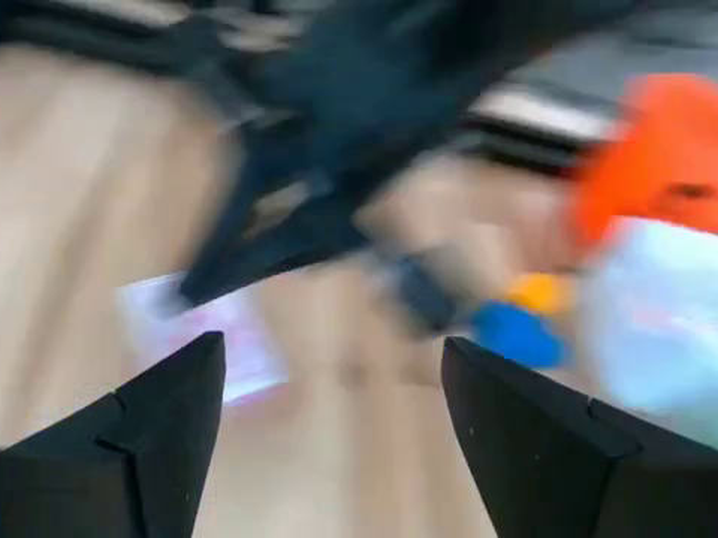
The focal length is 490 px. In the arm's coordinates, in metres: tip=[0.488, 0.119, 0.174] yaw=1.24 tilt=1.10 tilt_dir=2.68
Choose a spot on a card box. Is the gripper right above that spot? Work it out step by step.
Card box: at (241, 347)
Spot straight below the gripper: below the picture
Offset right in the picture ≈ 0.001 m
Offset up in the picture ≈ 0.102 m
Picture right, in the arm's axes = (cos(yaw), sin(yaw)) = (cos(1.24), sin(1.24)) = (0.325, 0.946)
Picture up, in the arm's axes = (-sin(yaw), cos(yaw)) = (-0.946, 0.325)
Move = offset right × picture right + offset up × picture up = 0.001 × (0.325, 0.946) + 0.102 × (-0.946, 0.325) = (-0.096, 0.034) m
Target = tip + move = (0.488, 0.119) + (-0.096, 0.034) = (0.392, 0.153) m
Length of the move = √((-0.096)² + 0.034²) = 0.102 m
Lined up (within 0.02 m)? 0.102 ≥ 0.02, so no
